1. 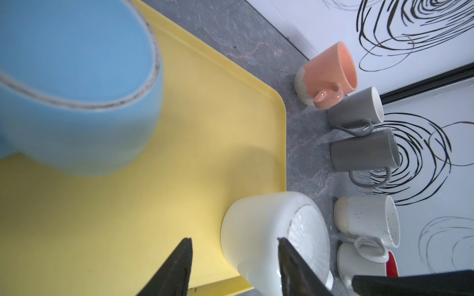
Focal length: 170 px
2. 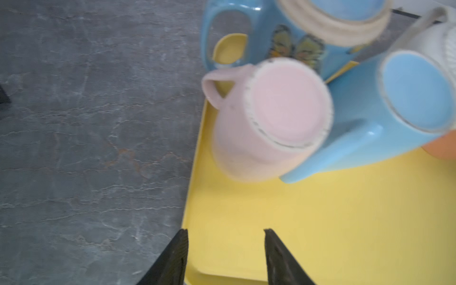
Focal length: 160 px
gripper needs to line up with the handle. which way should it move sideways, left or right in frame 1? right
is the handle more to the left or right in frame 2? right
